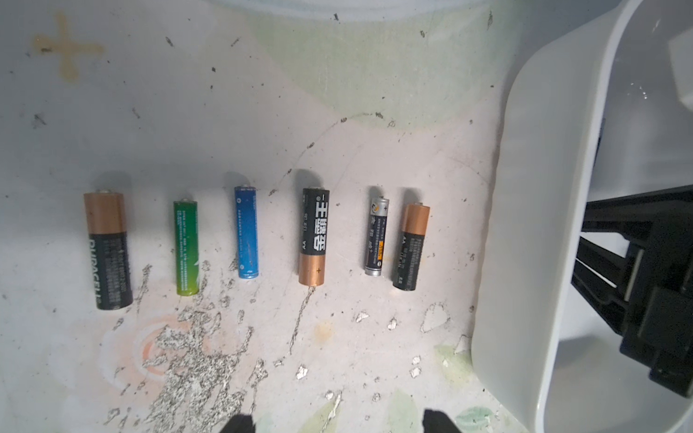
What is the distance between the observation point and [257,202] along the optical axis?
0.536 ft

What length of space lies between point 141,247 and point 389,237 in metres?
0.13

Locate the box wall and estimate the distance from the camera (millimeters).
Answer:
[530, 230], 169 millimeters

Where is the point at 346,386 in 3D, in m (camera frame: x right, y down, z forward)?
(0.000, 0.102, 0.195)

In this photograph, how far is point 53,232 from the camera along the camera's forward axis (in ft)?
0.45

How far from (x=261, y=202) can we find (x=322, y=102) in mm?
59

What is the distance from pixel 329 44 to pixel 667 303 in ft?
0.63

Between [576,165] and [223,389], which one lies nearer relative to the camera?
[576,165]

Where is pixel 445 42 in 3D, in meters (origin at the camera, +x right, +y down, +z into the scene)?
(0.056, -0.092, 0.187)

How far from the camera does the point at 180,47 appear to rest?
144 millimetres

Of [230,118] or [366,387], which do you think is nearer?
[230,118]

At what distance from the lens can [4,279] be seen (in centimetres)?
13.1

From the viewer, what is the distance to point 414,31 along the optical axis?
0.18m

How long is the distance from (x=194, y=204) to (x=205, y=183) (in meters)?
0.01

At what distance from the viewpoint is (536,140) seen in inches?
6.84

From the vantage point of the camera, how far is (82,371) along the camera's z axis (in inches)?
5.70

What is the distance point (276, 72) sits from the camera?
0.16 metres

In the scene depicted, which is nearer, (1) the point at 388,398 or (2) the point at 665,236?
(2) the point at 665,236
